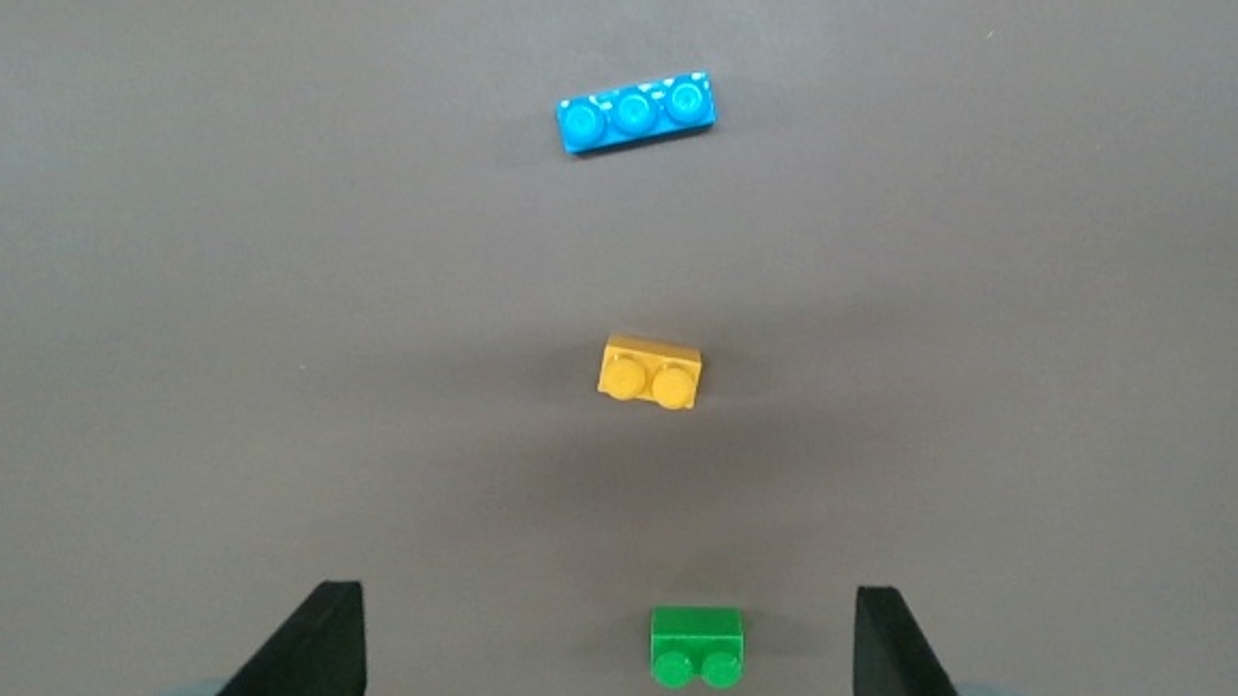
How far from the blue brick at (637, 112) is the green brick at (695, 645)? A rough figure will do. Use a full sentence.
=> The distance from the green brick at (695, 645) to the blue brick at (637, 112) is 355 mm.
Do you know how wide the green brick at (695, 645) is? A rough figure will do. Use a full sentence.
=> Width-wise, the green brick at (695, 645) comes in at 64 mm.
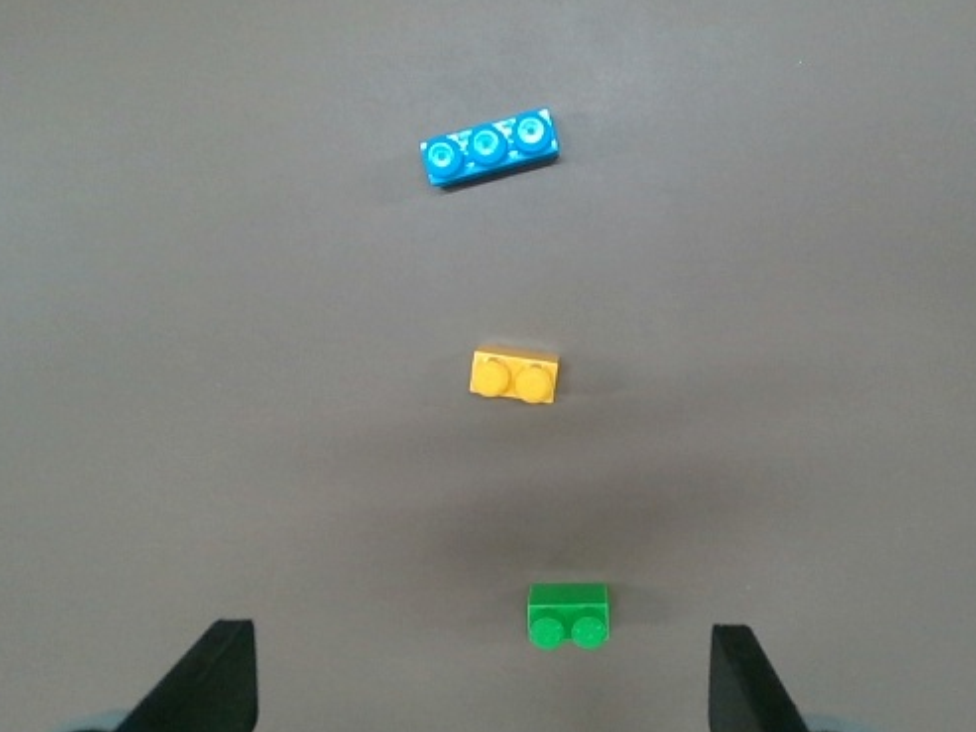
How far from the green two-stud brick at (568, 615) is the blue three-stud brick at (487, 153)? A rough figure will do. Use a full sentence.
=> The distance from the blue three-stud brick at (487, 153) to the green two-stud brick at (568, 615) is 353 mm.
Do you know how wide the green two-stud brick at (568, 615) is? A rough figure will do. Use a full sentence.
=> Width-wise, the green two-stud brick at (568, 615) comes in at 44 mm.
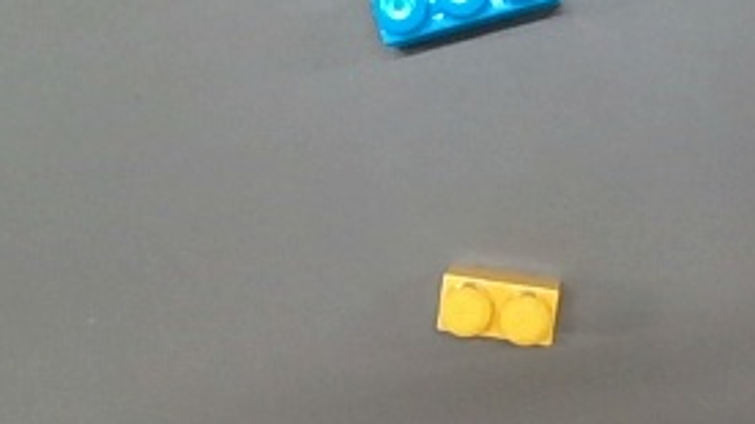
Do you know how wide the yellow block is? A rough figure will do. Use a full sentence.
=> Width-wise, the yellow block comes in at 37 mm.
